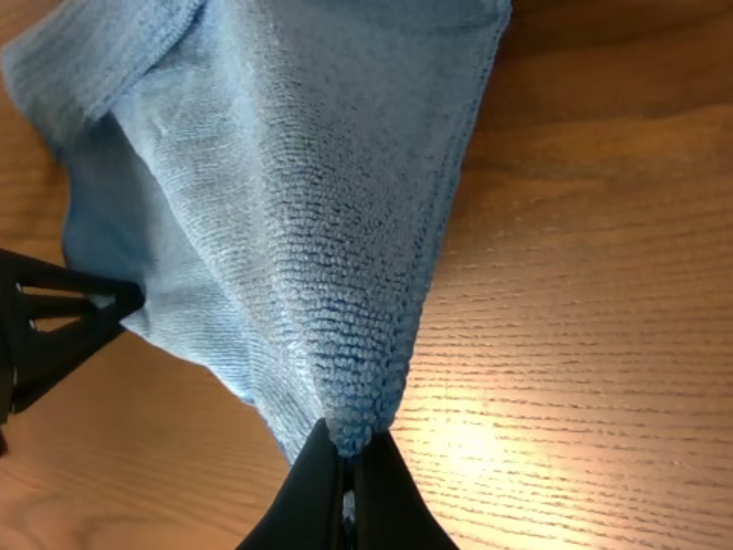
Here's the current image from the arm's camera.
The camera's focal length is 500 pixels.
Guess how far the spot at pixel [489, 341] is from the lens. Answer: 203 mm
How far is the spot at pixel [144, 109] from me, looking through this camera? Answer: 253 mm
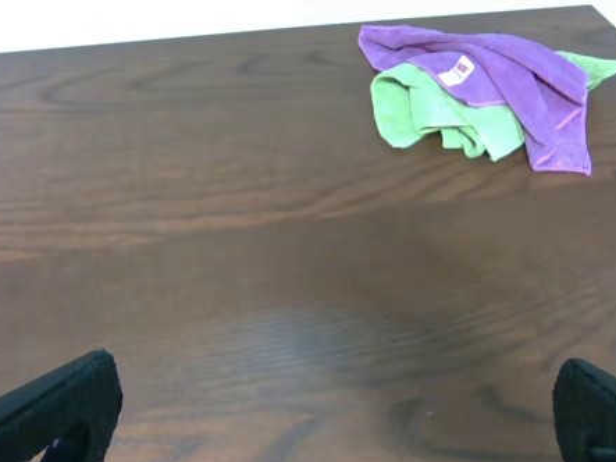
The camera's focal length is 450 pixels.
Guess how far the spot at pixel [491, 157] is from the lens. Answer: 456 mm
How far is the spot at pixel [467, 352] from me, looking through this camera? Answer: 350 mm
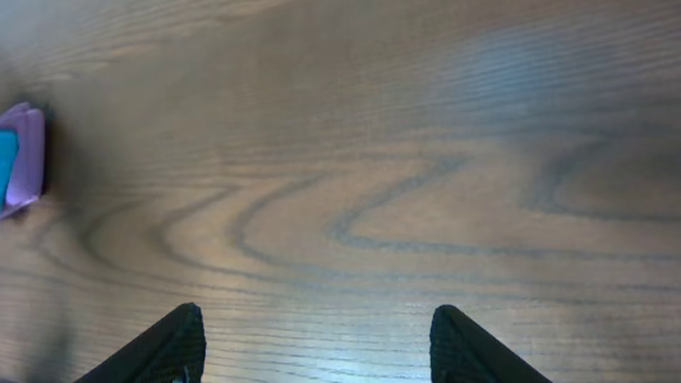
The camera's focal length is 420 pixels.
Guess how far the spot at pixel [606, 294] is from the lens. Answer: 243 mm
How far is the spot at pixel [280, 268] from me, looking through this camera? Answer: 330 mm
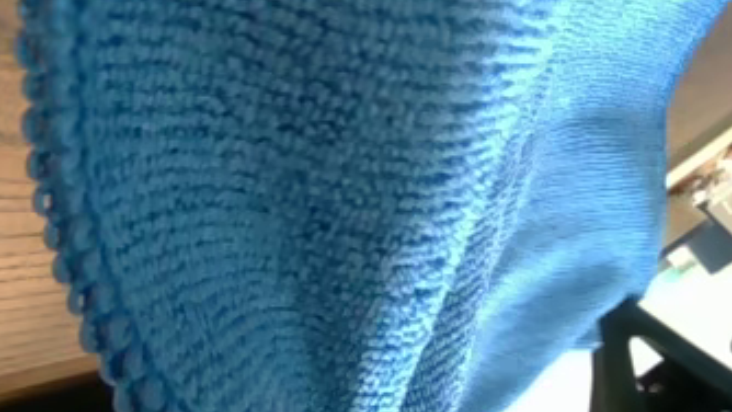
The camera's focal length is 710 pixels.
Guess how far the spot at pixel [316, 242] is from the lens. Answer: 111 mm
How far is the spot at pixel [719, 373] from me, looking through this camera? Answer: 299 mm
